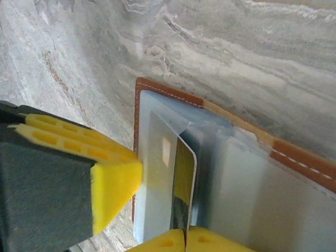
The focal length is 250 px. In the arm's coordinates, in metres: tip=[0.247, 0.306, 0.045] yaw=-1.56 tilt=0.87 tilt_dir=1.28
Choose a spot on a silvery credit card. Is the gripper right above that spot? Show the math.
Silvery credit card: at (168, 177)
Spot straight below the gripper: (214, 225)
Gap right in the image ≈ -0.026 m
Gap up in the image ≈ 0.014 m
Image right, in the arm's axes = (cos(yaw), sin(yaw)) = (cos(-1.56), sin(-1.56)) = (0.011, -1.000)
Image up, in the arm's axes = (-sin(yaw), cos(yaw)) = (1.000, 0.011)
Move = gap right * image right + gap up * image up = -0.026 * (0.011, -1.000) + 0.014 * (1.000, 0.011) = (0.014, 0.026) m
New position = tip + move = (0.247, 0.306) + (0.014, 0.026) = (0.261, 0.332) m
Length of the move = sqrt(0.014^2 + 0.026^2) = 0.030 m
Lined up (within 0.02 m)? 0.030 >= 0.02, so no
